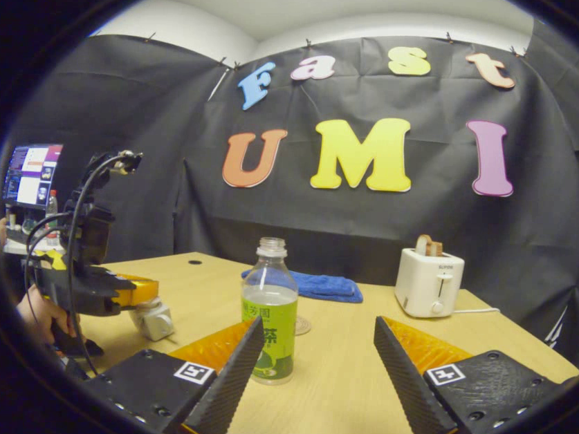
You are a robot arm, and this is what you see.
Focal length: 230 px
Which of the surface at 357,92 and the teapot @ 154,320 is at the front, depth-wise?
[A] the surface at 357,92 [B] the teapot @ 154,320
[B] the teapot @ 154,320
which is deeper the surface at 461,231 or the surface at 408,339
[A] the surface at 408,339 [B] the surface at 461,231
[B] the surface at 461,231
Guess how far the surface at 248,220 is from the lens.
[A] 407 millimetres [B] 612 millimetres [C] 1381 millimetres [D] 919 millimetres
[D] 919 millimetres
